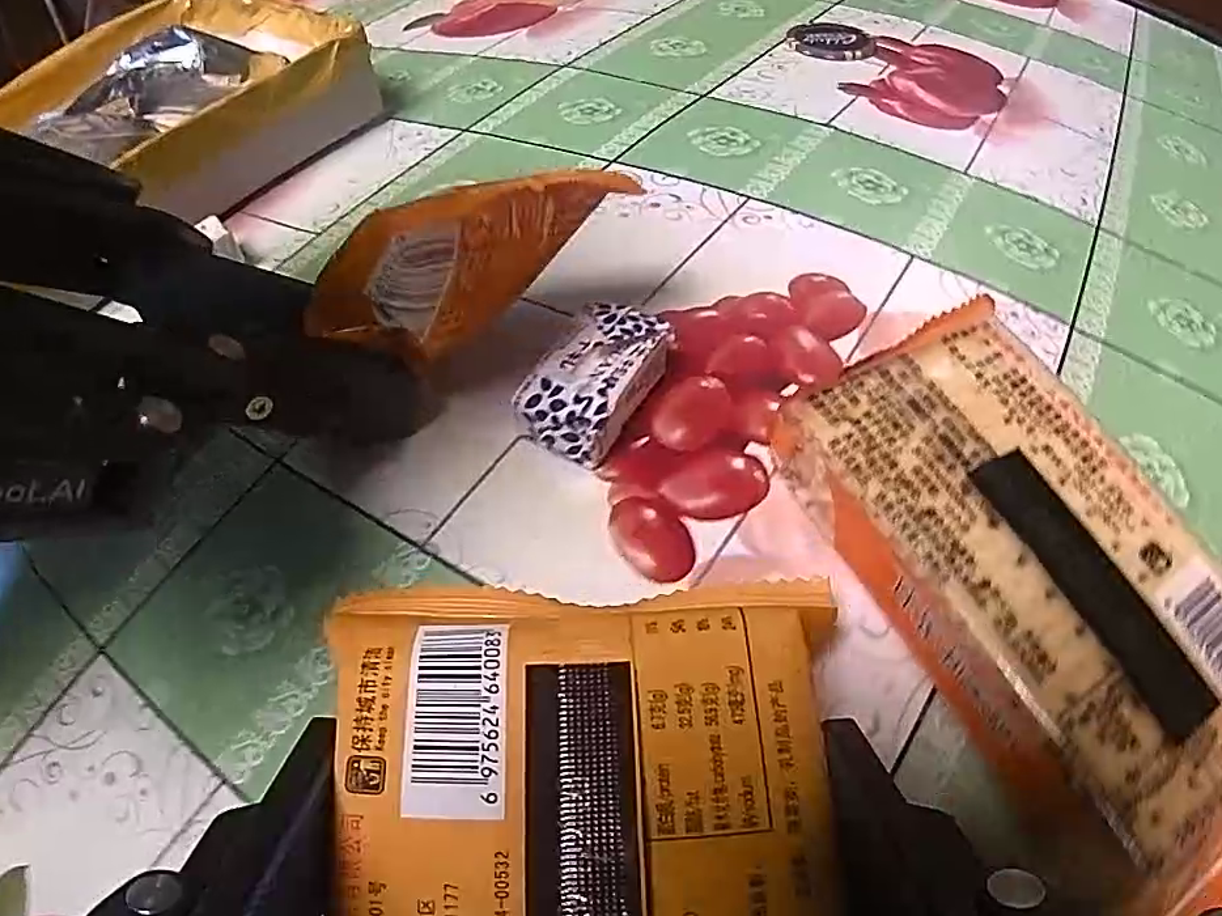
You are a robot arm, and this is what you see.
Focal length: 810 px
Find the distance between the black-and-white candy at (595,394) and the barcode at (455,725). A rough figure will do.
7cm
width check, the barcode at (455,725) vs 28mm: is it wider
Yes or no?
no
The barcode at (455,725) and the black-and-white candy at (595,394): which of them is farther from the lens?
the black-and-white candy
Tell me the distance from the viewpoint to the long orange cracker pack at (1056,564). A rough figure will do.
12cm
